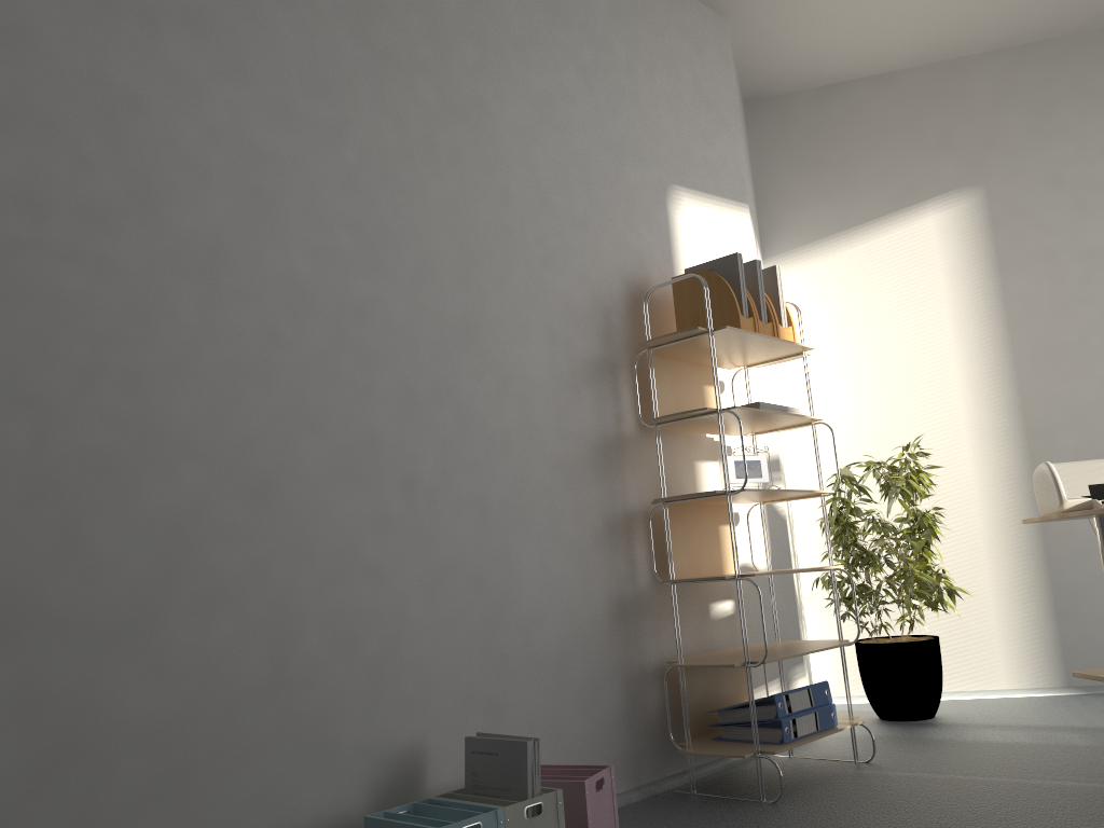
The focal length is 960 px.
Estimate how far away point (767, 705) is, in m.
2.958
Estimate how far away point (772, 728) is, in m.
2.956
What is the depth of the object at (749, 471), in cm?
312.3
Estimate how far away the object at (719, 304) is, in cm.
319.0
